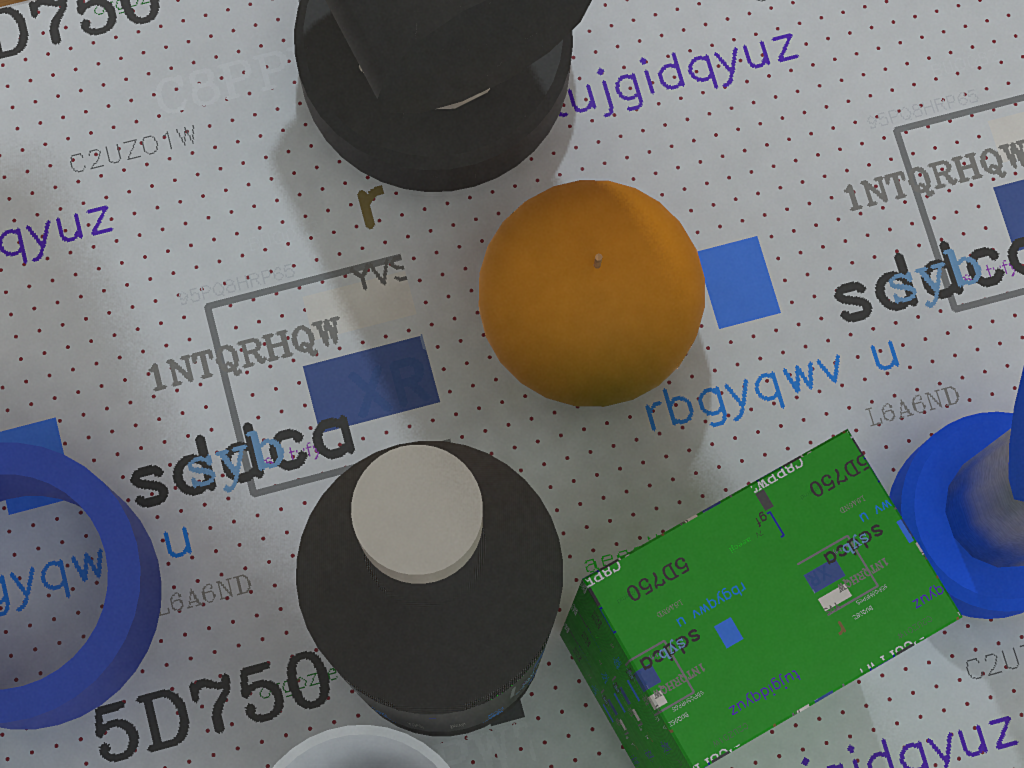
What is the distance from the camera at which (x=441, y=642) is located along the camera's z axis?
1.745 ft

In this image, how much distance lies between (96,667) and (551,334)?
0.645 feet

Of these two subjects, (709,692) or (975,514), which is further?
(975,514)

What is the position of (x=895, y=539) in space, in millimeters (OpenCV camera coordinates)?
(112, 45, 585)

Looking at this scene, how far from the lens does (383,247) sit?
0.784m

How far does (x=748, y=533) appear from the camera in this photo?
0.585 m

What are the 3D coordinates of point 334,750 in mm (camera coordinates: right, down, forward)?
(-58, 120, 655)

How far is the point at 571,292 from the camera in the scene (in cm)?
70.2

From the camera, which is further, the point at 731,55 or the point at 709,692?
the point at 731,55

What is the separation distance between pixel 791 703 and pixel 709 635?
30 millimetres

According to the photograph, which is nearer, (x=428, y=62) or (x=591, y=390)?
(x=428, y=62)

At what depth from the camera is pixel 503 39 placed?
0.677 m

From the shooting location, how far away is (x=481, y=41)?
0.669m

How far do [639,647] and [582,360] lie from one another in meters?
0.156

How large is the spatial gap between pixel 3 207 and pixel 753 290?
0.966ft

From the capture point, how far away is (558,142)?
31.25 inches

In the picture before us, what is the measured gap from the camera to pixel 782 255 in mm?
785
